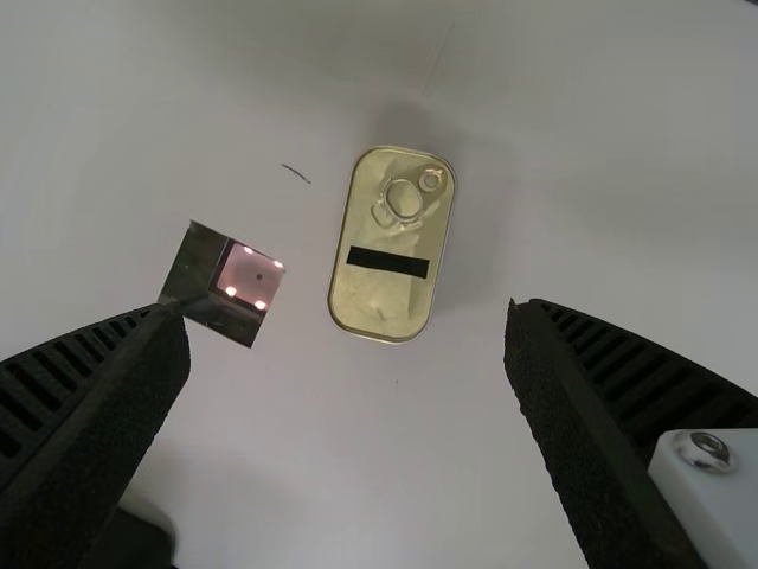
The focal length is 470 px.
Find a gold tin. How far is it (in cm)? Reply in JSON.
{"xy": [398, 206], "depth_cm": 24.3}
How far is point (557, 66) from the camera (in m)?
0.28
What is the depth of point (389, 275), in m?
0.25
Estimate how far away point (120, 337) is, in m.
0.10
